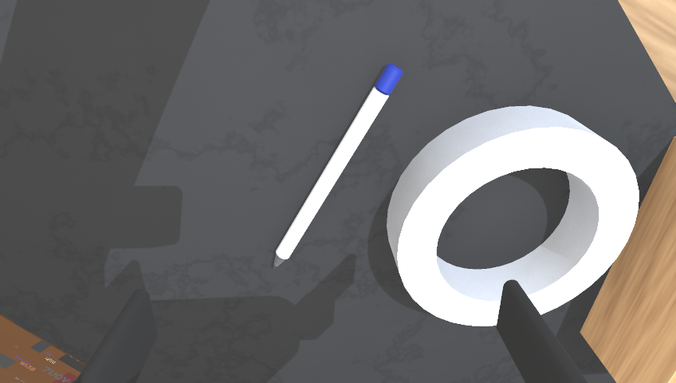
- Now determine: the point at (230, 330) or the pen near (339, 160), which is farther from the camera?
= point at (230, 330)
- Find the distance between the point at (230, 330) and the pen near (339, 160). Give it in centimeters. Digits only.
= 12.3
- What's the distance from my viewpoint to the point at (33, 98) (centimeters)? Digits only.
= 17.0
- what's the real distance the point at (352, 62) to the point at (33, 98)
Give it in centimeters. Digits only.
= 12.5
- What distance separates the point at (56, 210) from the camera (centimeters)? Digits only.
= 19.6
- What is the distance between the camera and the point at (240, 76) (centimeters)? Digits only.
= 17.4
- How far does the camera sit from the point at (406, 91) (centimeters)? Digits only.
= 18.4
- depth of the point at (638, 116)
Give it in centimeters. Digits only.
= 20.2
